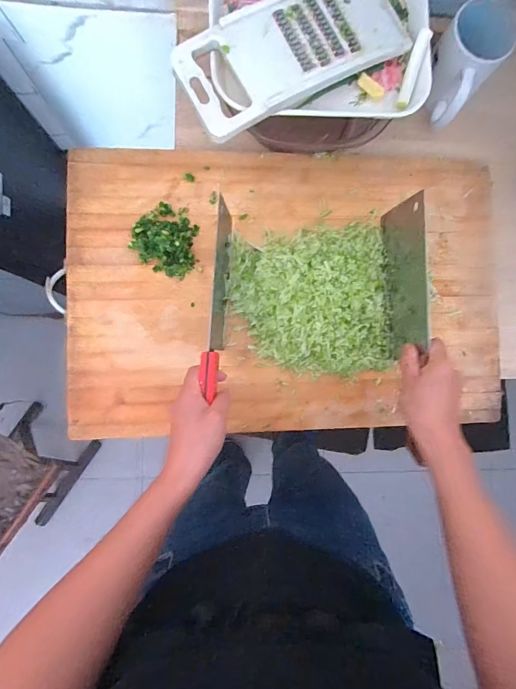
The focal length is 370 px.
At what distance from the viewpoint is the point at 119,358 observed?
1.506ft

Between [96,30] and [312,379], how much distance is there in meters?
0.673

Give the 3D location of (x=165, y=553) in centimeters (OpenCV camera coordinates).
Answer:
(-9.8, 22.3, 39.3)

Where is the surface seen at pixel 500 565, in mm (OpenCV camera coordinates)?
(194, 176, 291)

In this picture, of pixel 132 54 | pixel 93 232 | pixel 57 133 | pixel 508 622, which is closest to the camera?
pixel 508 622

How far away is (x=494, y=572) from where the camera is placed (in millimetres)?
290

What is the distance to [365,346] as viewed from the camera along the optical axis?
473 mm

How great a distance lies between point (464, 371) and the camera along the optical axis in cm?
49.6

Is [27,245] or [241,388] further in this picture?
[27,245]

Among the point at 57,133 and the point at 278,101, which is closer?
the point at 278,101

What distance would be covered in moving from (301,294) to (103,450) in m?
1.012

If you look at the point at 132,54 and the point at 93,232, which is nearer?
the point at 93,232

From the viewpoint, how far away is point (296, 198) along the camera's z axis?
48.4cm

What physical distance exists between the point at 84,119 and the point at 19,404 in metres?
0.868

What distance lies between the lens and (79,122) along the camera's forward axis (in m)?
0.709

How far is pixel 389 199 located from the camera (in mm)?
494

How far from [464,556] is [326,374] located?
235 mm

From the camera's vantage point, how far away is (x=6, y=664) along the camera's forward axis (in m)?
0.253

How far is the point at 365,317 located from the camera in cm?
46.9

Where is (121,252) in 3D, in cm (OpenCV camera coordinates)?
(-17.3, -11.7, 46.7)

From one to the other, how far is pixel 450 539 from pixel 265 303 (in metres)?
0.306

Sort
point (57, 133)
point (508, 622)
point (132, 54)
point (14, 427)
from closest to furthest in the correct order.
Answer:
1. point (508, 622)
2. point (132, 54)
3. point (57, 133)
4. point (14, 427)

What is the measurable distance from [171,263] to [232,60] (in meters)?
0.227
